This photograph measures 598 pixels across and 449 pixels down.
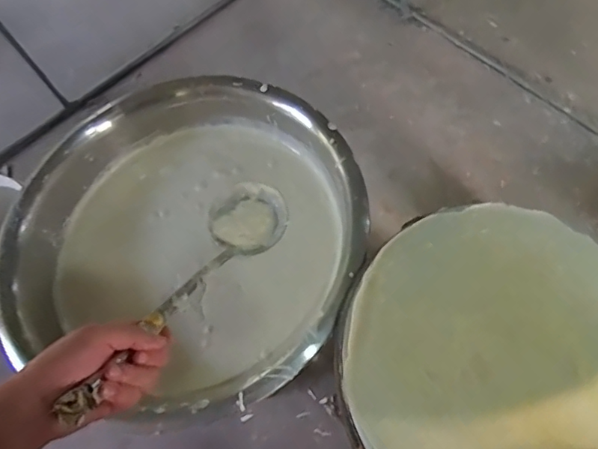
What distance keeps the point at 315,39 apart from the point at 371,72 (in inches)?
11.17

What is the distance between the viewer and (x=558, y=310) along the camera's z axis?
0.59 m

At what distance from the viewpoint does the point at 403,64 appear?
6.146 ft

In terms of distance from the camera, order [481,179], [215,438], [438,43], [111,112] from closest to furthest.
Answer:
[111,112]
[215,438]
[481,179]
[438,43]

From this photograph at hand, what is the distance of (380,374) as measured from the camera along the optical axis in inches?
23.61

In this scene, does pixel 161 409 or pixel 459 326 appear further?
pixel 161 409

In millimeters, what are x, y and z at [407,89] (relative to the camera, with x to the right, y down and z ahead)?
(419, -518, 1834)

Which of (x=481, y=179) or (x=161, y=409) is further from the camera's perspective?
(x=481, y=179)

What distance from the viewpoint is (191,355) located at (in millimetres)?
814

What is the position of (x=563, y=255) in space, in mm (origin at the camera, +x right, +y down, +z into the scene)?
(345, 41, 617)

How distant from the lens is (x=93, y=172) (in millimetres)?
958

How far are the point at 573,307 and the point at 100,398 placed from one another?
1.708 feet

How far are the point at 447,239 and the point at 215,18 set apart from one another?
177.6 cm

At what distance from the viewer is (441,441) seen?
0.55 metres

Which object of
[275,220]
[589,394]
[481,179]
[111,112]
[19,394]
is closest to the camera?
[19,394]

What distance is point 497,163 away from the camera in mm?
1605

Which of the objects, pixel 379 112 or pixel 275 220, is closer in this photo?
pixel 275 220

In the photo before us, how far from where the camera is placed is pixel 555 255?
0.62m

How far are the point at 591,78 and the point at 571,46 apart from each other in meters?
0.18

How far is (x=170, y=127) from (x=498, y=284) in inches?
26.54

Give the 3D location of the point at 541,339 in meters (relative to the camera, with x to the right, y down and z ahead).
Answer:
(0.292, 0.137, 0.579)

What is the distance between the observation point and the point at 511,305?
59.6cm

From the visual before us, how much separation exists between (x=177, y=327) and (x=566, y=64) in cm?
179.4
